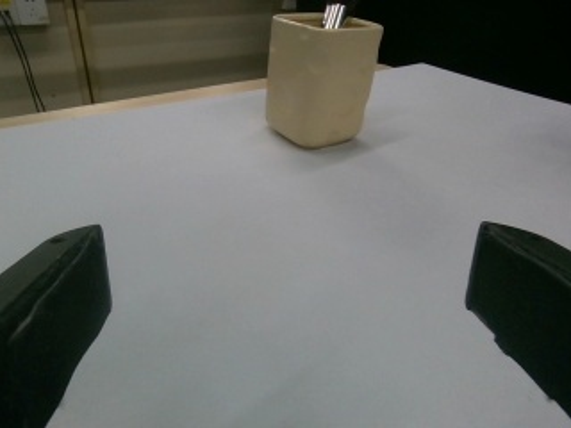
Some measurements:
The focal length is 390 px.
From the viewpoint of this photo, point 159,120 is 0.408 m away.
Of point 450,107 and point 450,241, the one with the larger depth is point 450,107.
The range from the camera to point 50,205 is 0.267 m.
Depth comparison of point 157,75 and point 163,302: the farther is point 157,75.
